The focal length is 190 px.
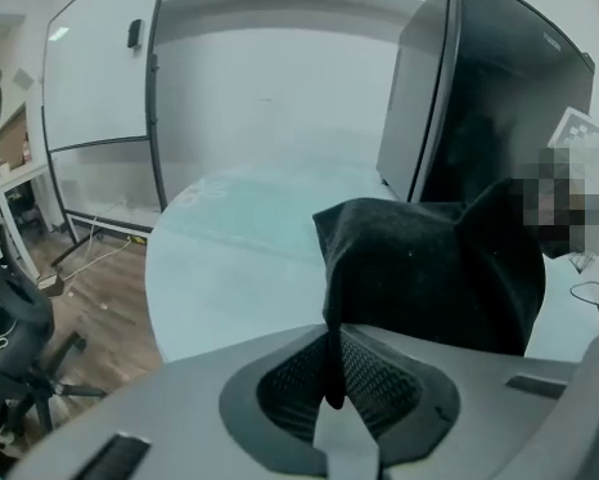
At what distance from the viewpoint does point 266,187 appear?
428mm

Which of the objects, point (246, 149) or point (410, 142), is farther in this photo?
point (246, 149)

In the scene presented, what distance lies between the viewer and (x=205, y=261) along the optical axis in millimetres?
219

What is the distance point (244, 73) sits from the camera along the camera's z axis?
71.3 centimetres

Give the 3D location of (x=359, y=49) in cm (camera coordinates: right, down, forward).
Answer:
(21.4, -79.7, 57.3)

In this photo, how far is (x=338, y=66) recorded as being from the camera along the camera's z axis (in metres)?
0.631

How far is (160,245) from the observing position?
0.790 ft

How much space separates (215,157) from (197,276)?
3.116 feet

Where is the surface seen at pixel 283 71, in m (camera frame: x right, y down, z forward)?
(-0.099, -0.726, 0.684)

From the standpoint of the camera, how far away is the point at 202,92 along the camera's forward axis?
0.783 meters

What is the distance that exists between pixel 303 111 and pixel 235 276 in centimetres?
82.8

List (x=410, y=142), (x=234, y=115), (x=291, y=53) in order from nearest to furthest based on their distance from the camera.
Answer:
(x=410, y=142) < (x=291, y=53) < (x=234, y=115)

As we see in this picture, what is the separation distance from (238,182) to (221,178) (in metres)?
0.059

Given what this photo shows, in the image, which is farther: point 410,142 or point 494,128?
point 410,142

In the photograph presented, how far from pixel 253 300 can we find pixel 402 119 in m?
0.466

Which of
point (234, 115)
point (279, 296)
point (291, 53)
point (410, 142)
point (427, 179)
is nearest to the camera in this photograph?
point (279, 296)

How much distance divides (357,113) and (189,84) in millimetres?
850

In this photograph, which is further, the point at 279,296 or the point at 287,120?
the point at 287,120

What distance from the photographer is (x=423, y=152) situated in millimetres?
264

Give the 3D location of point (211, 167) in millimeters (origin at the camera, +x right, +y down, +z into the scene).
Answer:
(-484, -378, 992)

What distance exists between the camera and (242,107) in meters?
0.800

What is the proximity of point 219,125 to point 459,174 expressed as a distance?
102.2cm

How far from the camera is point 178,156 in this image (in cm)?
98.7
